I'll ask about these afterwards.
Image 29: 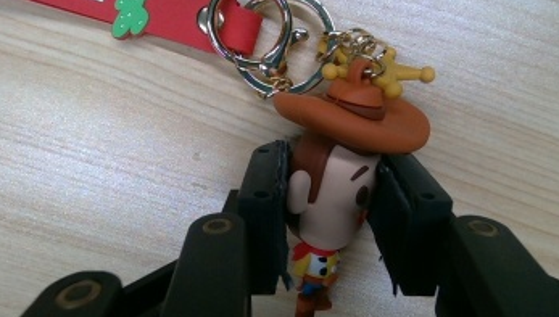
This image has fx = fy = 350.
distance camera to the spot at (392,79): 72 millimeters
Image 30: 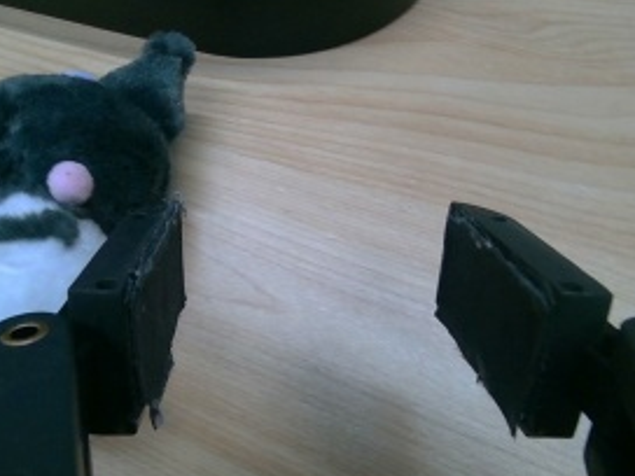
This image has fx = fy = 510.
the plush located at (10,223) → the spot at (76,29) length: 161 millimeters
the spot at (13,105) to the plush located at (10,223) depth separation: 22 millimeters
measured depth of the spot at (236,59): 206 millimeters
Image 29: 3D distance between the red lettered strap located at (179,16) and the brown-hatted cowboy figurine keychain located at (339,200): 66 millimeters
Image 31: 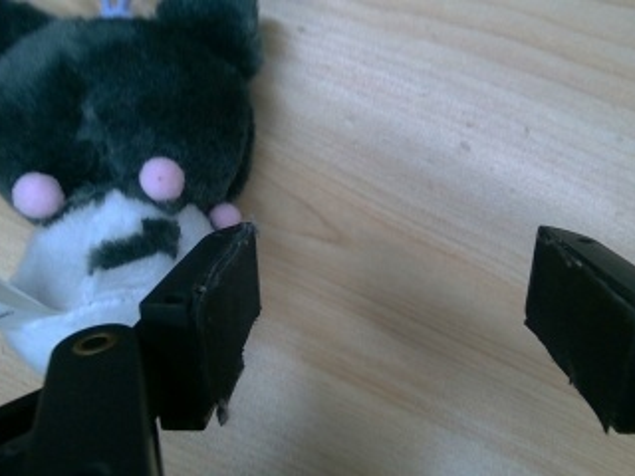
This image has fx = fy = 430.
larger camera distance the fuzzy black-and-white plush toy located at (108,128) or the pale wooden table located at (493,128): The pale wooden table
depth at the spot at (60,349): 67 millimeters
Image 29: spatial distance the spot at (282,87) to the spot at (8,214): 93 millimeters
